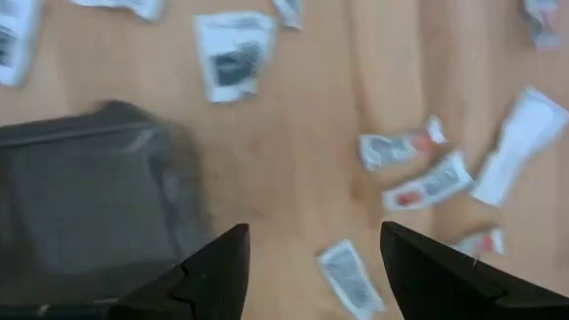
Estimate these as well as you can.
- Give the straight-line distance between the dark bin near (x=72, y=209) and the tool tip.
- 18.9 centimeters
